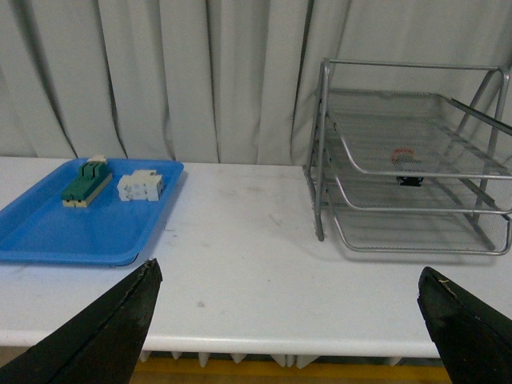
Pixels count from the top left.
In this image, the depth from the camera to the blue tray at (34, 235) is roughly 53.4cm.
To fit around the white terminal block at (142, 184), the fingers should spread 8.6cm.
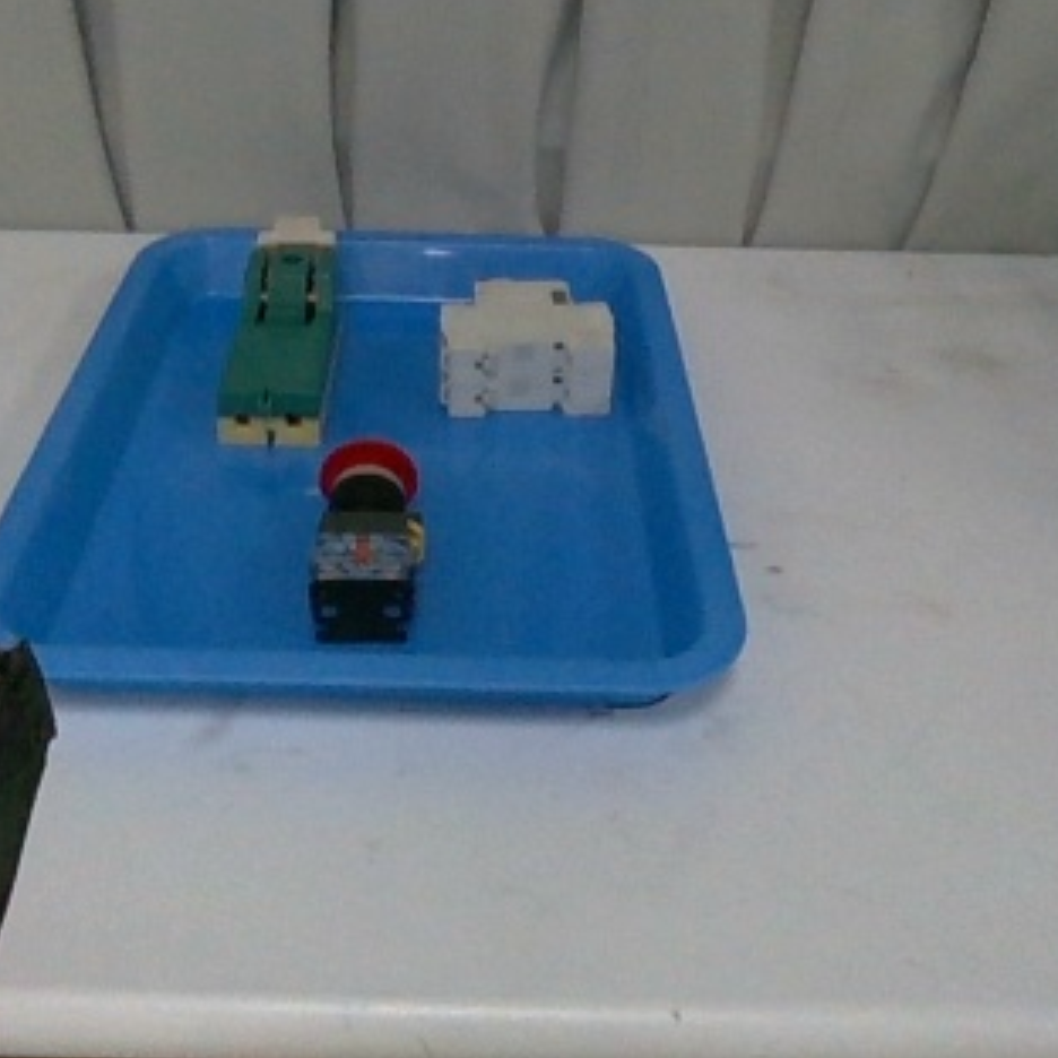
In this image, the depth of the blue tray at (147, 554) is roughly 52.7cm.
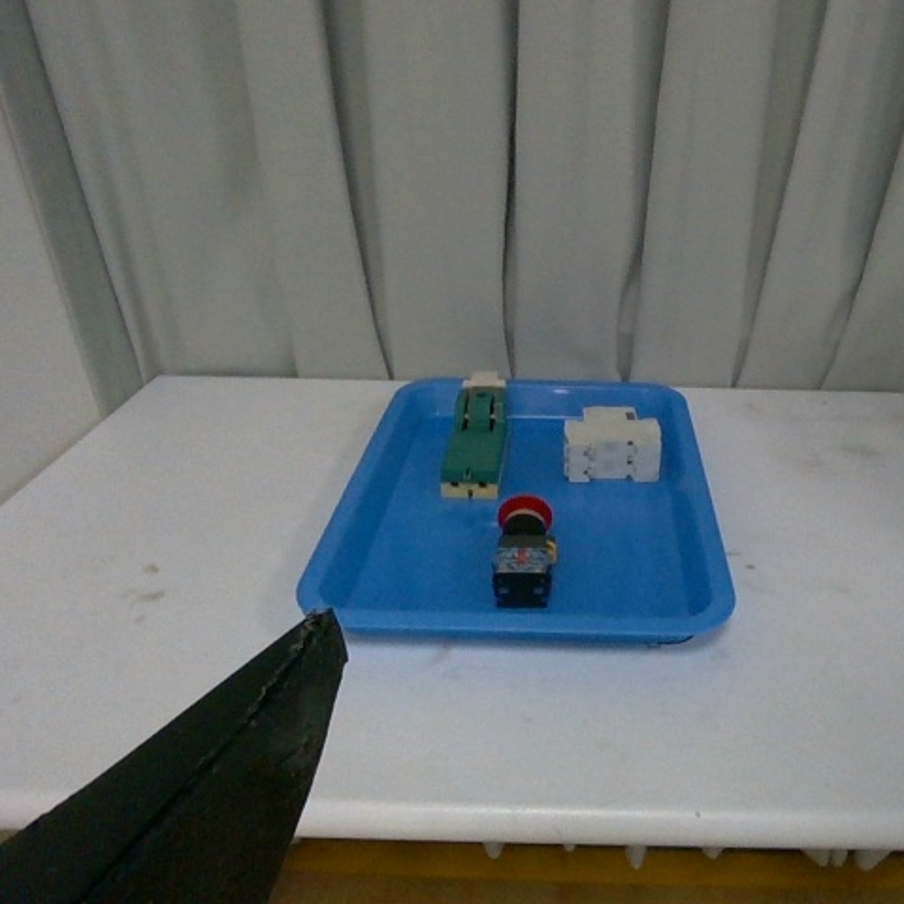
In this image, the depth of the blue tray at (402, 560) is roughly 52.7cm.
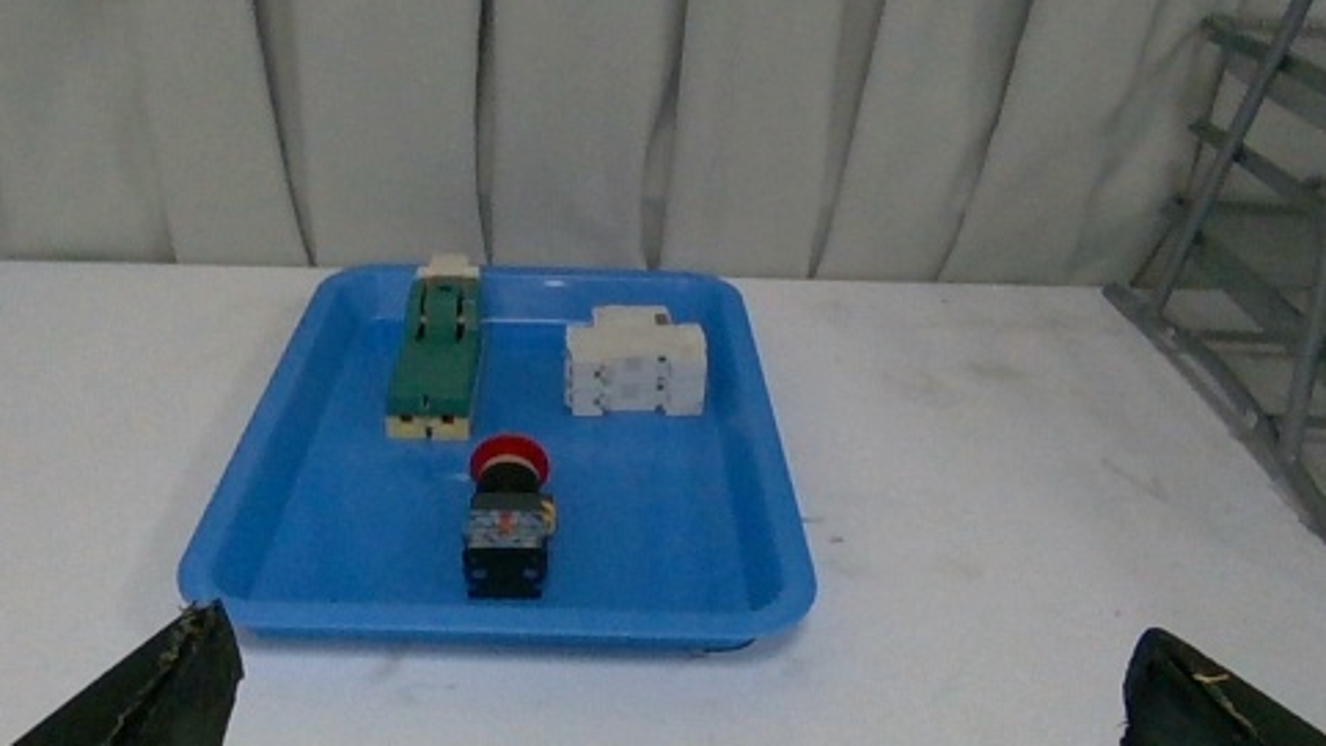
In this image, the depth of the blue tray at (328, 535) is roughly 52.5cm.
